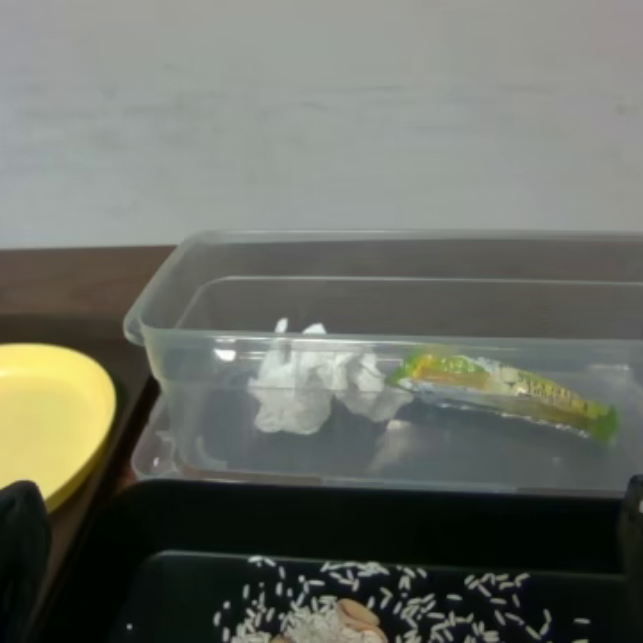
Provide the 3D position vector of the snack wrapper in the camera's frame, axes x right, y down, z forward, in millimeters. [64, 30, 282]
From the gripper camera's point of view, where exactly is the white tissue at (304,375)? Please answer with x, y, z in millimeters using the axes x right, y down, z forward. [-8, 28, 285]
